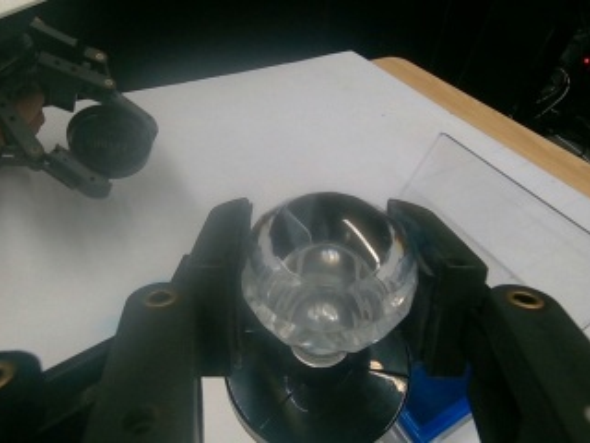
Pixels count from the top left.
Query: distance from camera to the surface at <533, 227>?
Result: 236 mm or so.
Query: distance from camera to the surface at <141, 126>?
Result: 280 mm or so.
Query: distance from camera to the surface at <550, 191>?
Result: 393 mm or so.
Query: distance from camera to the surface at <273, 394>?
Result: 90 mm or so.
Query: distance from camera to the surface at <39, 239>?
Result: 293 mm or so.
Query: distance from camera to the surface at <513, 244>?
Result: 247 mm or so.
